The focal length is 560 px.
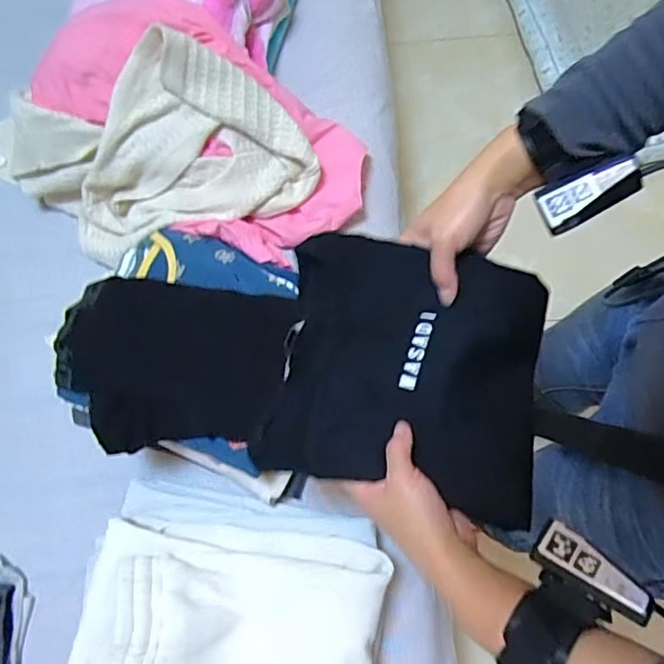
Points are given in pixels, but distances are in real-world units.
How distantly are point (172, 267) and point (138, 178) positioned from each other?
0.190 metres

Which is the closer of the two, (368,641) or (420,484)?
(420,484)

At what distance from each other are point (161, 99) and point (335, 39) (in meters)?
0.405

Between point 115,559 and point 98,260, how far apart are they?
43.1cm

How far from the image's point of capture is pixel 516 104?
1.519 m

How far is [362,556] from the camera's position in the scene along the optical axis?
0.672 m

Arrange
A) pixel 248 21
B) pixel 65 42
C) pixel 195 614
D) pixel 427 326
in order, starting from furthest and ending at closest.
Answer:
pixel 248 21, pixel 65 42, pixel 195 614, pixel 427 326

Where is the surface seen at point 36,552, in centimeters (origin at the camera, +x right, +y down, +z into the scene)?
(-39.6, 29.5, 75.0)

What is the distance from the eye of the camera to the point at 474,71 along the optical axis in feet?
4.991

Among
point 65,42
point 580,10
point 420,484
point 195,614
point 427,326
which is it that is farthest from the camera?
point 580,10

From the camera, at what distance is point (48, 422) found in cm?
79.3

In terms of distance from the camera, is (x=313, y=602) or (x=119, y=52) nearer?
(x=313, y=602)

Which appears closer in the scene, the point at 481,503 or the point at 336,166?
the point at 481,503

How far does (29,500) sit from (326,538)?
16.43 inches

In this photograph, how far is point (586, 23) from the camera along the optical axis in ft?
5.088

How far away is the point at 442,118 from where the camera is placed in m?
1.505

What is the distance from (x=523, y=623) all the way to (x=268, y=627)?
15.15 inches

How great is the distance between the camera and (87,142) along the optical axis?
2.513 feet

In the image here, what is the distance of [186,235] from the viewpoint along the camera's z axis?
0.769m

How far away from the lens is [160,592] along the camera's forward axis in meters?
0.618

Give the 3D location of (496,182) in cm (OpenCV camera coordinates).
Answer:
(12.7, -11.6, 43.7)

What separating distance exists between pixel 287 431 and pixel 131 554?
303 mm

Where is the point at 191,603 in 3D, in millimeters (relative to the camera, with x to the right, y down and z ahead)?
(-156, 299, 627)
